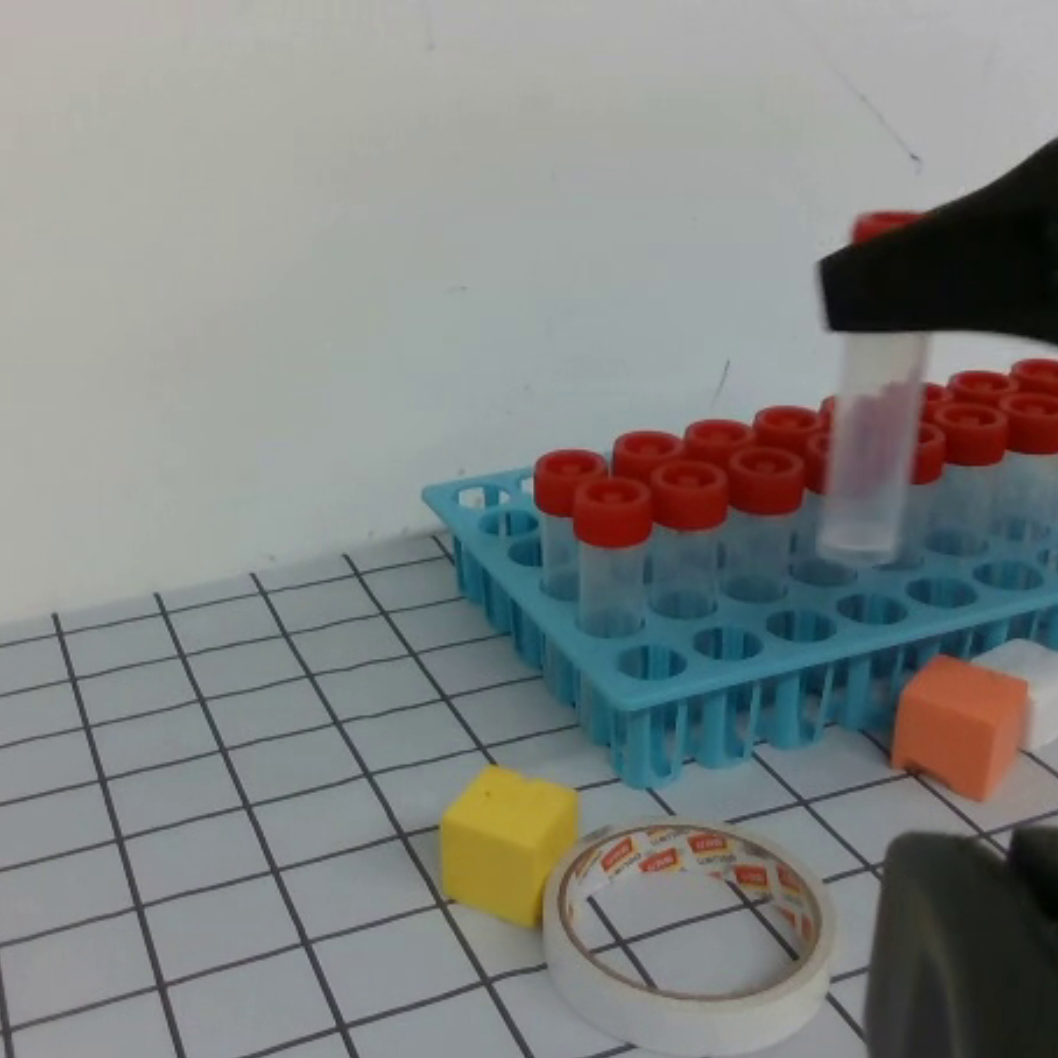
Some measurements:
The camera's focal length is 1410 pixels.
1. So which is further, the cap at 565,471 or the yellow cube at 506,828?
The cap.
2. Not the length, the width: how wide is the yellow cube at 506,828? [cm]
4 centimeters.
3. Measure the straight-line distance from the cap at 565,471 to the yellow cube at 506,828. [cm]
16 centimeters.
